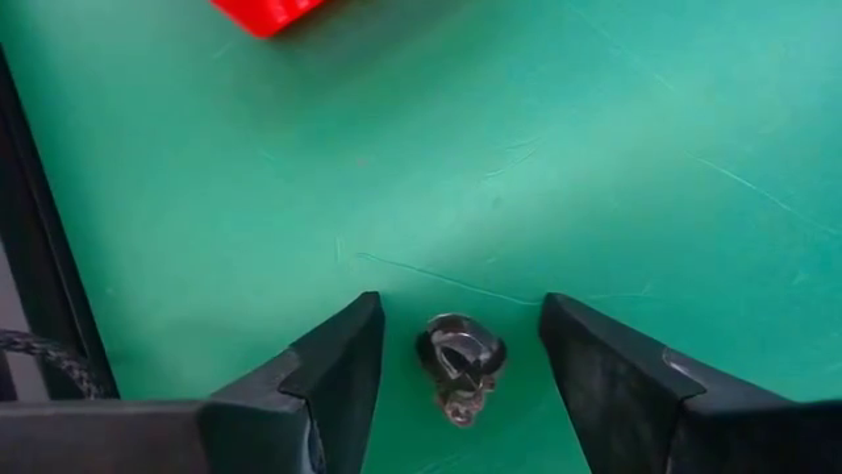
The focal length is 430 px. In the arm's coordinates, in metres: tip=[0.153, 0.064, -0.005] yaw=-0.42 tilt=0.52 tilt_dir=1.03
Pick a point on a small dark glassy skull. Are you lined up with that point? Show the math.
Small dark glassy skull: at (459, 362)
Going straight down, the gripper lands at: (464, 314)
Error right in the image: about -0.003 m
Error up in the image: about -0.011 m
Image right, in the arm's axes = (cos(yaw), sin(yaw)) = (cos(-0.42), sin(-0.42)) = (0.913, -0.408)
Image up, in the arm's axes = (-sin(yaw), cos(yaw)) = (0.408, 0.913)
Move = error right * image right + error up * image up = -0.003 * (0.913, -0.408) + (-0.011) * (0.408, 0.913) = (-0.007, -0.009) m
Target = tip + move = (0.153, 0.064) + (-0.007, -0.009) = (0.146, 0.055) m
Length of the move = sqrt((-0.007)^2 + (-0.009)^2) = 0.011 m
Lined up (within 0.02 m)? 0.011 < 0.02, so yes
